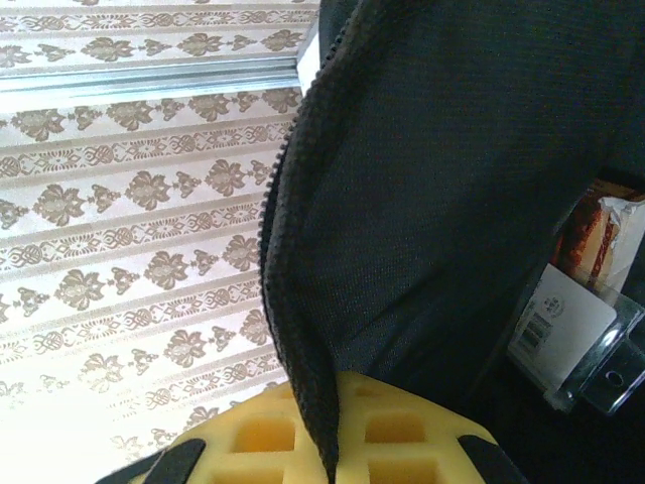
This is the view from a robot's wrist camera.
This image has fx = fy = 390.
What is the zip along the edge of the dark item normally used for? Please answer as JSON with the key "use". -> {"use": "fastening and unfastening an opening"}
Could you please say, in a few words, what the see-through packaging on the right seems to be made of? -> Clear plastic
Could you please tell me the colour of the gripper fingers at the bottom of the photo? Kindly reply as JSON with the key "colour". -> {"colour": "yellow"}
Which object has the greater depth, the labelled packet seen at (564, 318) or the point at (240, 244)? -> The point at (240, 244).
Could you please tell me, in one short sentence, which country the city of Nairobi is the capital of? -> Nairobi is the capital of Kenya.
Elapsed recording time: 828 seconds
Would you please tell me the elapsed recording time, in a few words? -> 828 seconds
